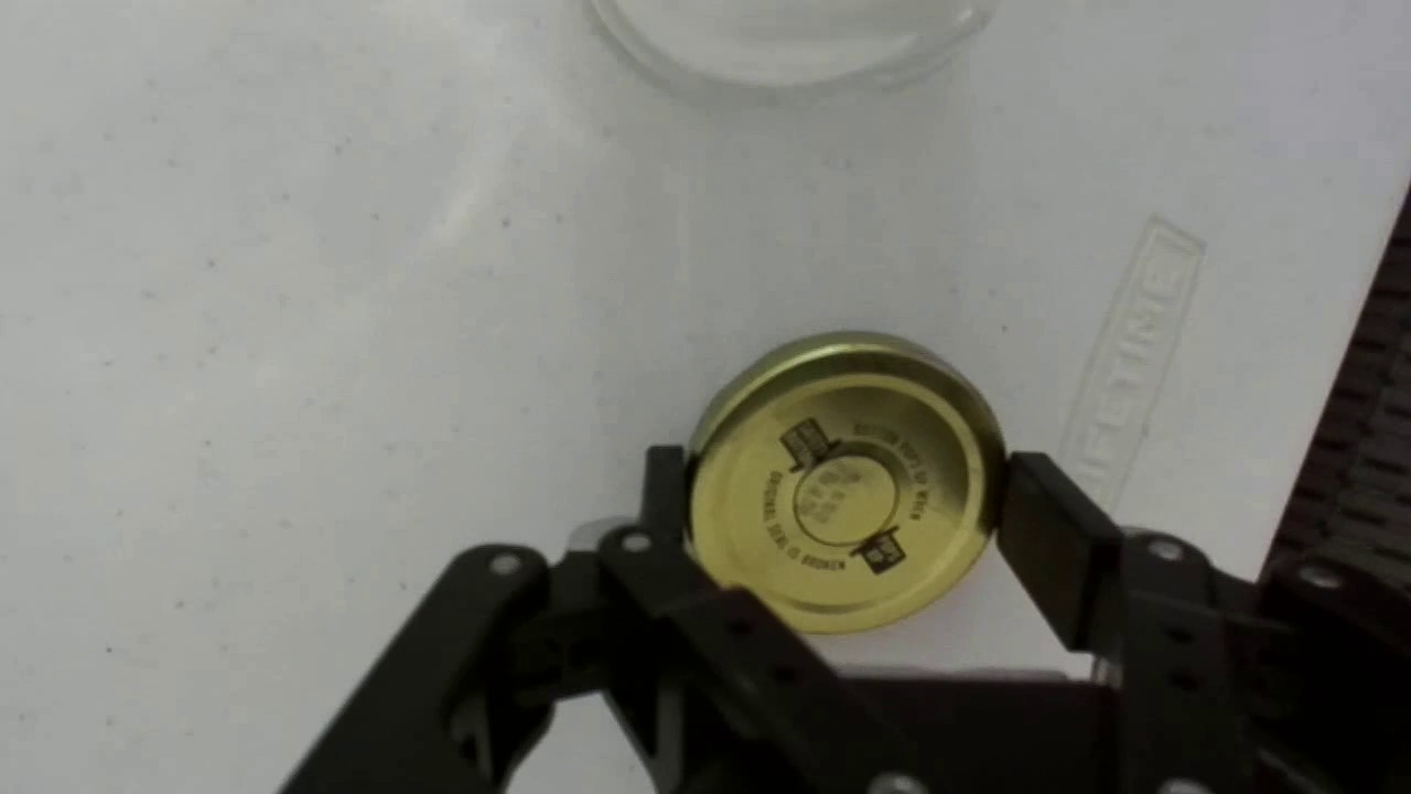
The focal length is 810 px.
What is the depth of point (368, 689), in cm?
8.9
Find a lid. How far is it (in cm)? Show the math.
Pixel: (772, 518)
Opposite edges: (716, 399), (974, 563)
Size in the image = √((974 − 716)² + (563 − 399)²) = 306 px
Real size ≈ 6.7 cm
Depth = focal length × real size / size in the image = 810 × 6.7 / 306 = 17.7 cm
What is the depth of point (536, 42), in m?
0.161
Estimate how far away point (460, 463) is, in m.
0.171
